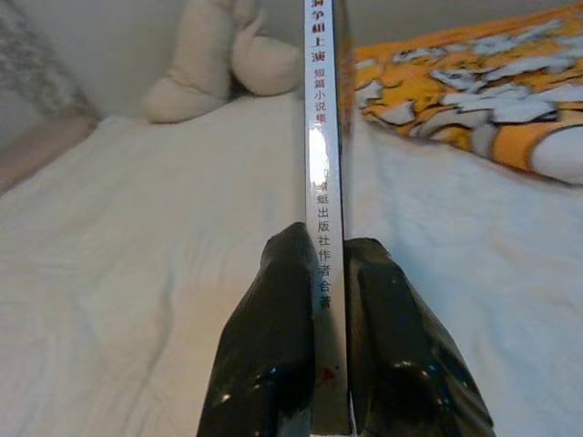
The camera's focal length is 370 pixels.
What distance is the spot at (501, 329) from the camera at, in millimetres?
278 mm
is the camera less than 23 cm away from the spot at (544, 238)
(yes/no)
no
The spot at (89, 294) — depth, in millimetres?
438 mm
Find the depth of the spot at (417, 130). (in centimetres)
56.1 cm
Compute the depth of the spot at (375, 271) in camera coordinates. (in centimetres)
7.3 cm
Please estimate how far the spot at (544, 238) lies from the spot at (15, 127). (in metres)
1.140 m
